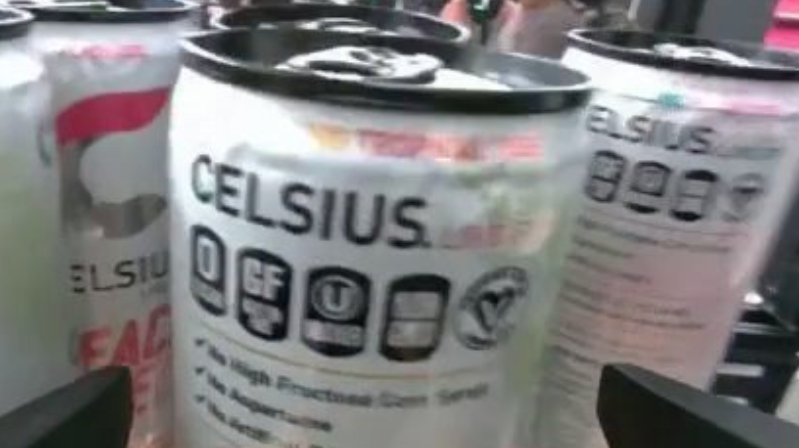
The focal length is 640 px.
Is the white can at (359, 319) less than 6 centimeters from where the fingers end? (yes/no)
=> Yes.
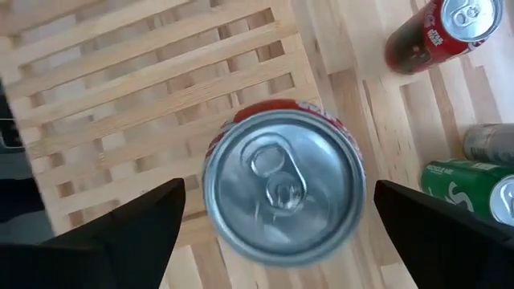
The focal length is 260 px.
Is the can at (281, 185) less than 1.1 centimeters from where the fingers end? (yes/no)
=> No.
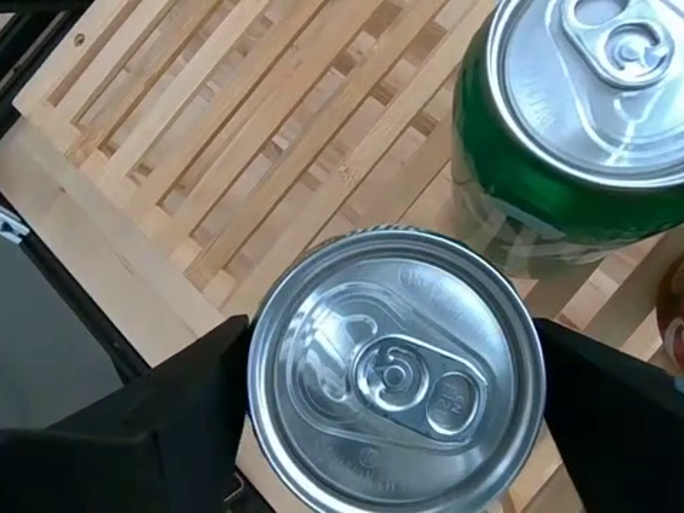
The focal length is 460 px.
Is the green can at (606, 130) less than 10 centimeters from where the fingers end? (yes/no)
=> Yes.
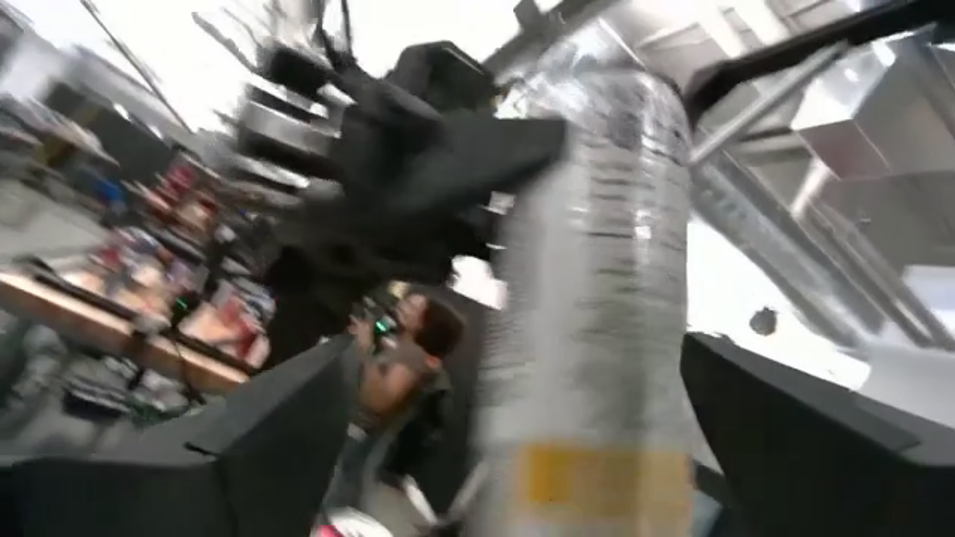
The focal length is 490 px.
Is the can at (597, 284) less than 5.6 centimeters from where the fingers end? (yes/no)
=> Yes.
